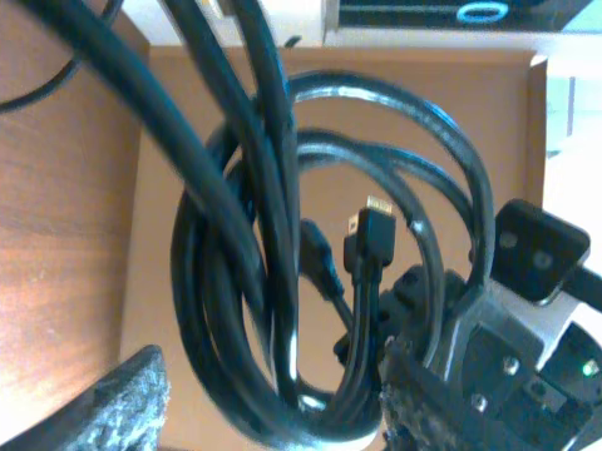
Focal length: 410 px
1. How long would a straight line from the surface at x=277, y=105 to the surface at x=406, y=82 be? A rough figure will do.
roughly 82cm
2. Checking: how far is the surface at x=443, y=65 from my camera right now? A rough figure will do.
roughly 84cm
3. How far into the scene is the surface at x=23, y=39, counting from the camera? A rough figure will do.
roughly 50cm
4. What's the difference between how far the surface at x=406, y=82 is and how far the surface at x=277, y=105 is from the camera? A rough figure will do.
roughly 75cm
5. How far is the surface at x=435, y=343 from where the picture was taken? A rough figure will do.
roughly 14cm
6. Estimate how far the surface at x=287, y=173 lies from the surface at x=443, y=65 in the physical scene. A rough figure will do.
roughly 85cm
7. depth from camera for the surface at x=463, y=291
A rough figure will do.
roughly 14cm
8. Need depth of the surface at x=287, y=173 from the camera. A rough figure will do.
roughly 10cm
